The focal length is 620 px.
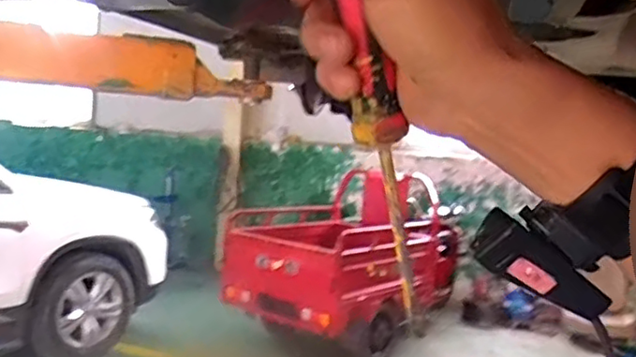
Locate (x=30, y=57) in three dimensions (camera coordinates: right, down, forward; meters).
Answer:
(-0.488, -0.205, 1.051)

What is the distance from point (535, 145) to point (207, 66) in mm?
939

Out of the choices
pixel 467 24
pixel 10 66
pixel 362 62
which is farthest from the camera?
pixel 10 66

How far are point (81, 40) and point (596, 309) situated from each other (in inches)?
38.41

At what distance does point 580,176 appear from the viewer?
281 millimetres

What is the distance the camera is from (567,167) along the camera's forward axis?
0.28 meters

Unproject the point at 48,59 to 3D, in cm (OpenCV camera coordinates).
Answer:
(-46.2, -20.4, 105.9)

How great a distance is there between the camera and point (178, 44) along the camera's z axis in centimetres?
113.6

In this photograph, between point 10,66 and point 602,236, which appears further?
point 10,66

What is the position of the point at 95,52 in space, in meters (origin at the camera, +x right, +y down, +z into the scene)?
(-0.386, -0.219, 1.074)

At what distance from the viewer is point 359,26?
0.940 feet

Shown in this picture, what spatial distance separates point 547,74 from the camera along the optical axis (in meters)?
0.27

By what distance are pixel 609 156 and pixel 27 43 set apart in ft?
3.32

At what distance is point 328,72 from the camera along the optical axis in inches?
11.70

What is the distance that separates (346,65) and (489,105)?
0.07 meters

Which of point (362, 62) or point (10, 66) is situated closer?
point (362, 62)

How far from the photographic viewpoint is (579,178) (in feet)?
0.93

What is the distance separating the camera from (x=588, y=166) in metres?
0.28

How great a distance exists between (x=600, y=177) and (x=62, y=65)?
990mm

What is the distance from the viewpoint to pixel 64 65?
3.509 feet

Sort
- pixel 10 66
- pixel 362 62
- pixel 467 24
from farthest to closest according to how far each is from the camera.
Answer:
1. pixel 10 66
2. pixel 362 62
3. pixel 467 24
